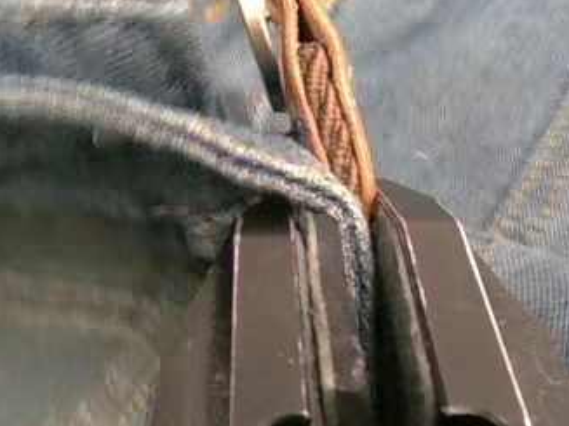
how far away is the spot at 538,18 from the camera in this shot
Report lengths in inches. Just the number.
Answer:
8
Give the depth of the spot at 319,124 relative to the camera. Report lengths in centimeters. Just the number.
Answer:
9
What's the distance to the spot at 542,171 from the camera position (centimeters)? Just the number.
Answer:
16
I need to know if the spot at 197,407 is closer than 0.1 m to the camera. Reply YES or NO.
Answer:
YES
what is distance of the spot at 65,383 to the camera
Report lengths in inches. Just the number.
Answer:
5
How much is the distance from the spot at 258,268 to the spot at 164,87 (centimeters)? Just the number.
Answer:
4
